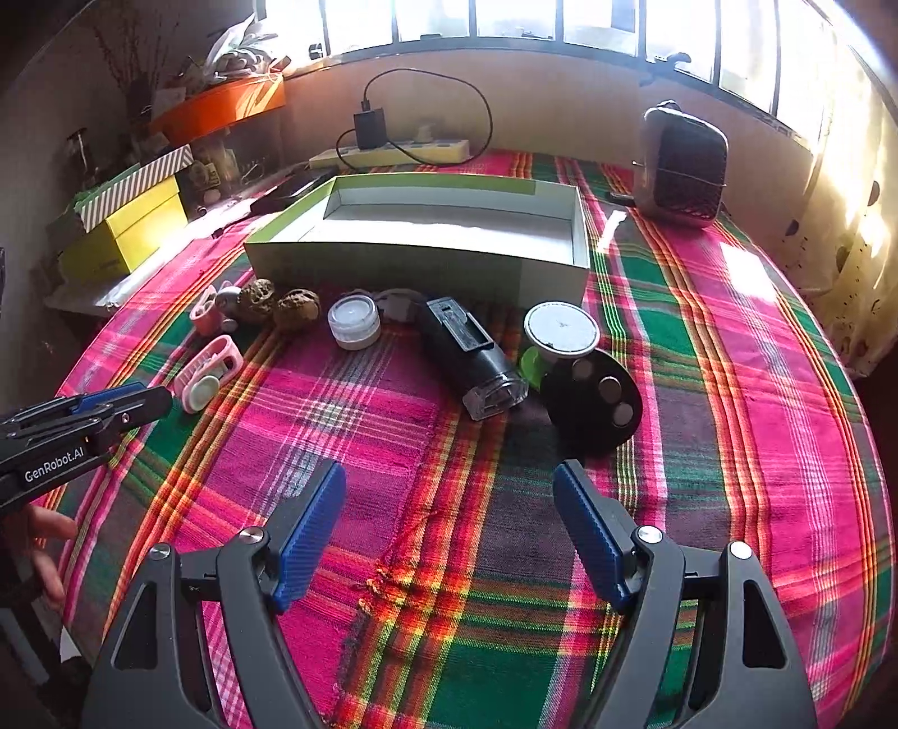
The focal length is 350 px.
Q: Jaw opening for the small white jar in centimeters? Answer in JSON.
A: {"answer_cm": 2.7}
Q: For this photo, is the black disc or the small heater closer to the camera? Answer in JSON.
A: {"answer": "black disc"}
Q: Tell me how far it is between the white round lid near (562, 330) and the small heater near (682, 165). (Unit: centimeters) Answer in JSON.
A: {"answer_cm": 29.7}
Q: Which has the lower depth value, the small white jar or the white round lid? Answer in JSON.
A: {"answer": "white round lid"}
